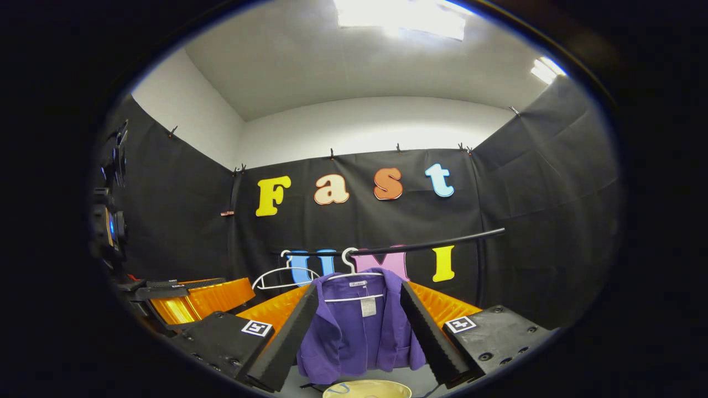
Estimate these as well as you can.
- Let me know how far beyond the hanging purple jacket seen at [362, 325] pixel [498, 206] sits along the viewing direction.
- 466 millimeters
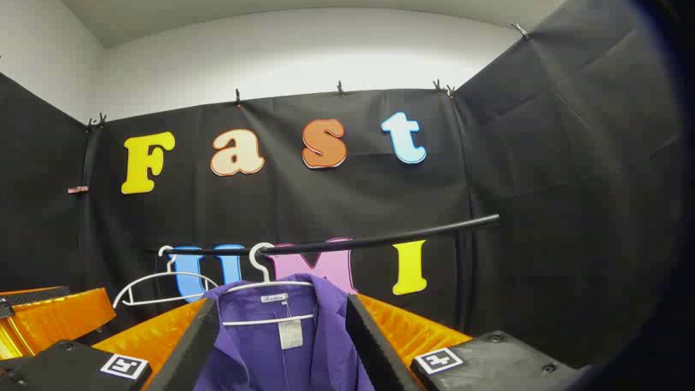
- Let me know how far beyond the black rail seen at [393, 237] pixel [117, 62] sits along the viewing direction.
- 828 millimeters
